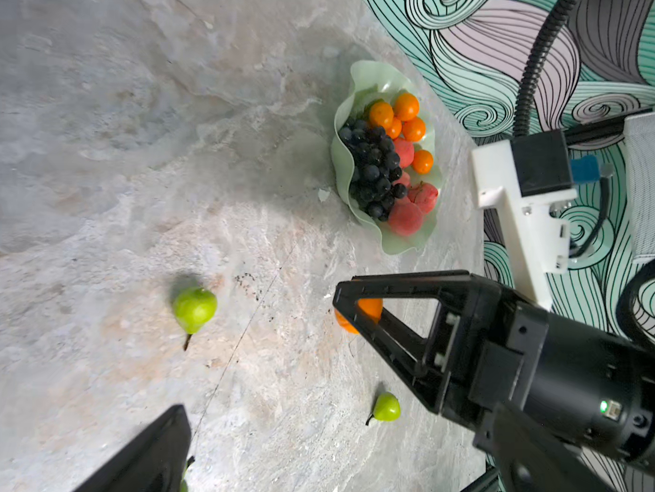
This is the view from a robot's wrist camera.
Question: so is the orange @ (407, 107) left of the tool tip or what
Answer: no

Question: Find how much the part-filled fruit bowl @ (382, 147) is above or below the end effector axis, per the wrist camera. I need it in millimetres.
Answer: 8 mm up

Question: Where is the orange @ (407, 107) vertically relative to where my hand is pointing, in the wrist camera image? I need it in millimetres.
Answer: 40 mm up

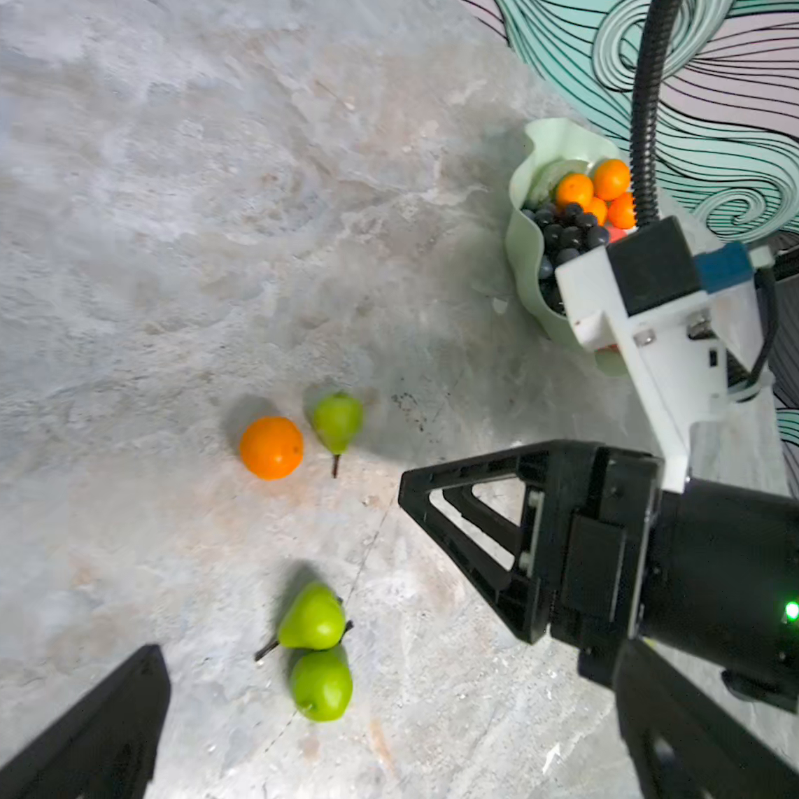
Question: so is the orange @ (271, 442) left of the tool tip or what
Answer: yes

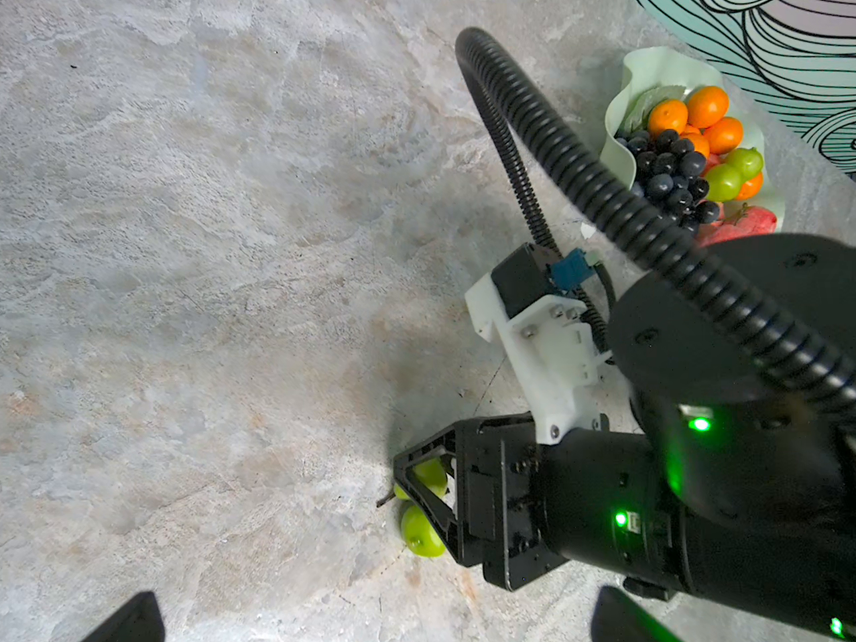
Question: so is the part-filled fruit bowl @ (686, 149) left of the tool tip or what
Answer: no

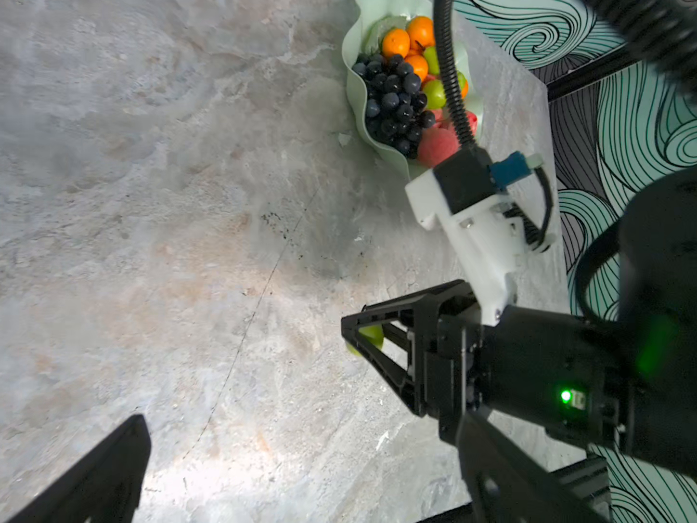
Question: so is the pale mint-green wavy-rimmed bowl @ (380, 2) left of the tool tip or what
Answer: no

